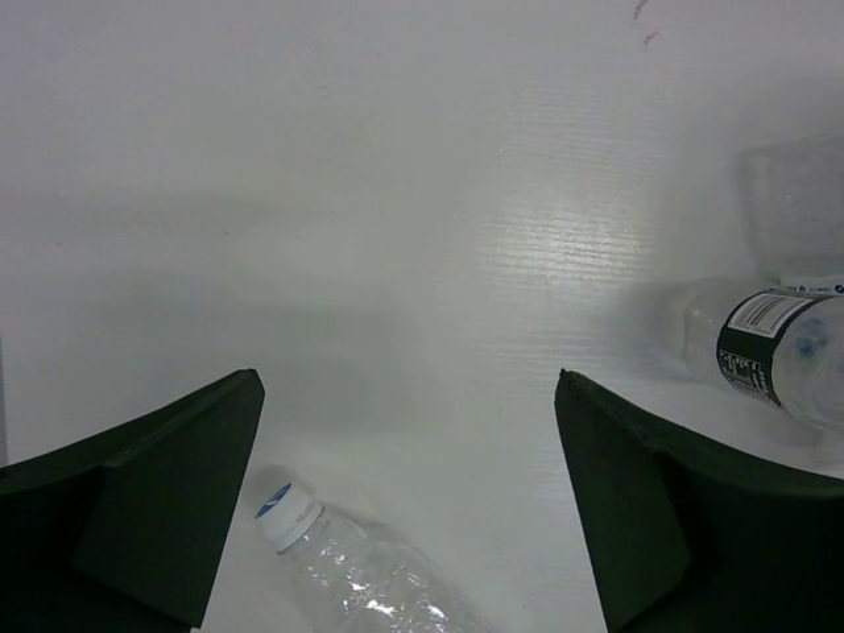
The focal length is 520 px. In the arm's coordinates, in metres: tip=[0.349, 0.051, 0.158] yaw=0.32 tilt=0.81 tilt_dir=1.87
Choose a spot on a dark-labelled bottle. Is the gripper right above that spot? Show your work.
Dark-labelled bottle: at (778, 359)
Going straight down, the gripper lands at: (408, 333)
Gap right in the picture ≈ 0.158 m
Gap up in the picture ≈ -0.005 m
Picture right, in the arm's axes = (cos(yaw), sin(yaw)) = (cos(0.32), sin(0.32)) = (0.949, 0.315)
Picture up, in the arm's axes = (-sin(yaw), cos(yaw)) = (-0.315, 0.949)
Move = gap right × picture right + gap up × picture up = 0.158 × (0.949, 0.315) + (-0.005) × (-0.315, 0.949) = (0.152, 0.045) m
New position = tip + move = (0.349, 0.051) + (0.152, 0.045) = (0.501, 0.096) m
Length of the move = √(0.152² + 0.045²) = 0.159 m
Lined up (within 0.02 m)? 0.159 ≥ 0.02, so no
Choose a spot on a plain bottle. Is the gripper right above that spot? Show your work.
Plain bottle: at (346, 570)
Going straight down, the gripper lands at: (408, 333)
Gap right in the picture ≈ -0.038 m
Gap up in the picture ≈ -0.141 m
Picture right, in the arm's axes = (cos(yaw), sin(yaw)) = (cos(0.32), sin(0.32)) = (0.949, 0.315)
Picture up, in the arm's axes = (-sin(yaw), cos(yaw)) = (-0.315, 0.949)
Move = gap right × picture right + gap up × picture up = -0.038 × (0.949, 0.315) + (-0.141) × (-0.315, 0.949) = (0.008, -0.146) m
New position = tip + move = (0.349, 0.051) + (0.008, -0.146) = (0.357, -0.095) m
Length of the move = √(0.008² + (-0.146)²) = 0.146 m
Lined up (within 0.02 m)? 0.146 ≥ 0.02, so no
